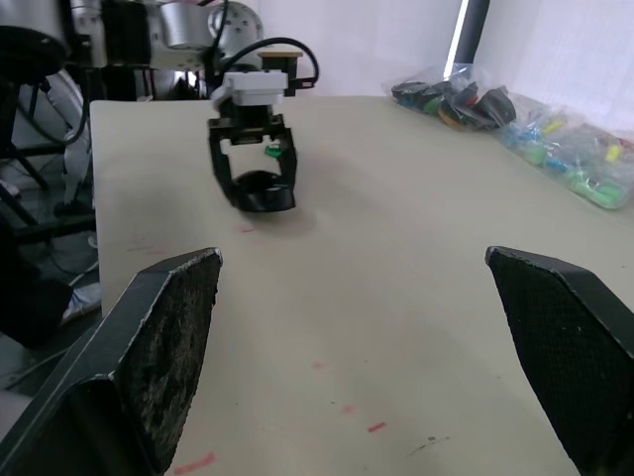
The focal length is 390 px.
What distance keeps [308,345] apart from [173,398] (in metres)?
0.202

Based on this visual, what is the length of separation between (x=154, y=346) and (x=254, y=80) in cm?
32.9

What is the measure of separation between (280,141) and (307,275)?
162mm

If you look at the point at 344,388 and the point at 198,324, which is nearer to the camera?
the point at 198,324

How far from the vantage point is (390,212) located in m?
0.442

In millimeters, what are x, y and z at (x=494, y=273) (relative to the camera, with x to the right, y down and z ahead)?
(46, 10, 100)

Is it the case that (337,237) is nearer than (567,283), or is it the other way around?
(567,283)

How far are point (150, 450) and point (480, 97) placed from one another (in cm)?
86.6

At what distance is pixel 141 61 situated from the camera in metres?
0.382

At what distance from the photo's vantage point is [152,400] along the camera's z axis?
6.3 centimetres

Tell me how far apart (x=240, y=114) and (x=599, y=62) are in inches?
29.70

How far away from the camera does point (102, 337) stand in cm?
6.0

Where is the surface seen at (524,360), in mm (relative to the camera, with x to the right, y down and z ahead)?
(46, 28, 85)

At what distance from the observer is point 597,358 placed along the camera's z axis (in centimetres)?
6.3

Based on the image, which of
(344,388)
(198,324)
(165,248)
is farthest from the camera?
(165,248)

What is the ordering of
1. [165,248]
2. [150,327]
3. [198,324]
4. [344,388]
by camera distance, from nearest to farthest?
[150,327] < [198,324] < [344,388] < [165,248]

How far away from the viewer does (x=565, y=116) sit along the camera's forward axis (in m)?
0.680

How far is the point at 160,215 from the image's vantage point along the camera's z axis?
39.4 cm

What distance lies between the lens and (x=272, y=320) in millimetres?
282

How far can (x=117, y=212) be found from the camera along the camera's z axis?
39.2 cm

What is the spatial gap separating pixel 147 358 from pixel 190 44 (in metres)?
0.390

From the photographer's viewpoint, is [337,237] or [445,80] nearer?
[337,237]

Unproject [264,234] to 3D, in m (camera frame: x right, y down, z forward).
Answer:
(-0.049, 0.000, 0.382)
